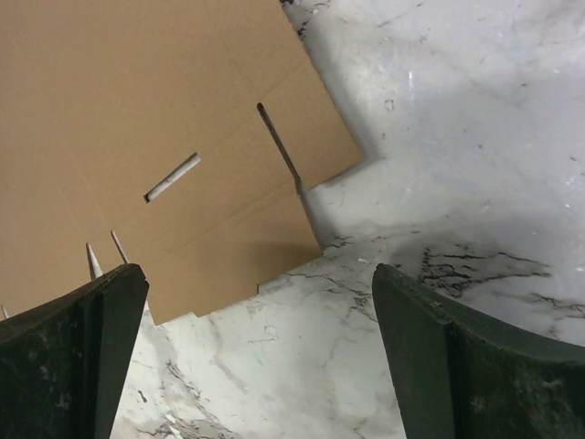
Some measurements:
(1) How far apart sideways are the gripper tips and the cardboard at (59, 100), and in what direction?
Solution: left by 12.0 centimeters
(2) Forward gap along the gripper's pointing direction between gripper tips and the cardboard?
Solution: 12.4 centimeters
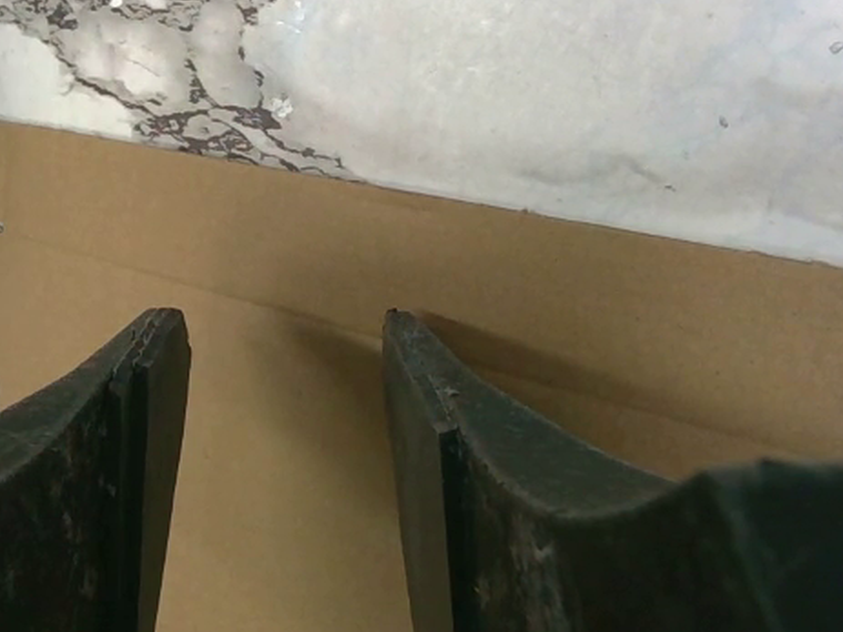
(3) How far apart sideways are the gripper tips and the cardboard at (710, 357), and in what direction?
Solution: right by 6.9 centimeters
